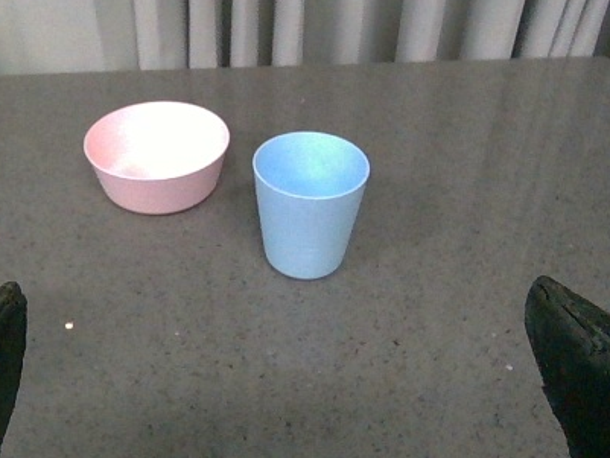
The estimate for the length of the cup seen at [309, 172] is 4 in.
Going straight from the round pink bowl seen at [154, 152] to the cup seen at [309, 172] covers 7 in.
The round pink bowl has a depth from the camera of 22 in.
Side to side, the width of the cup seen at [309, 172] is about 3 in.
